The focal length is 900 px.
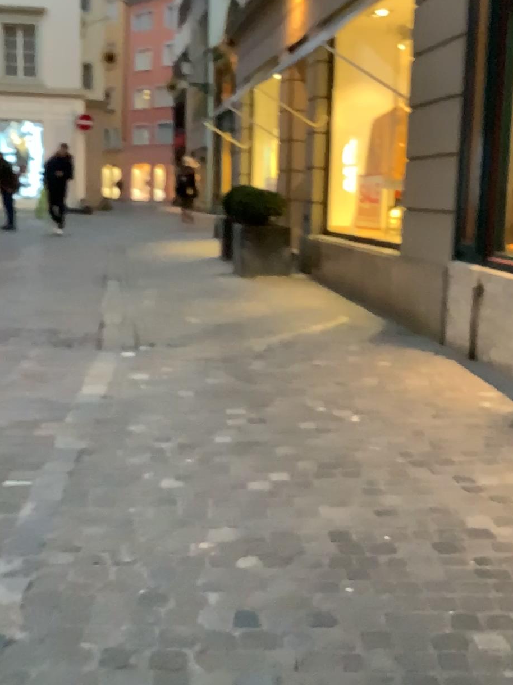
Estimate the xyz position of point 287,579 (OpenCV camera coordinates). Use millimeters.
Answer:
(94, 711, 2752)

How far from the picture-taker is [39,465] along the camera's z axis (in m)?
3.66

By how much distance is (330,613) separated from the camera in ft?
8.39

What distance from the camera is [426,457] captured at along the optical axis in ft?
12.9

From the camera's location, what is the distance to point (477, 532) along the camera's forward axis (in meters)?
3.13

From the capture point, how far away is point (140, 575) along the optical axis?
2.74 meters

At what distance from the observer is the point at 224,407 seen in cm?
466

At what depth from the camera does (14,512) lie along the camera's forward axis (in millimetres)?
3171

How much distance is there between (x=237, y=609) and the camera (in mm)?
2560

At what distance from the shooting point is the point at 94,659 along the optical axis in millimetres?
2264
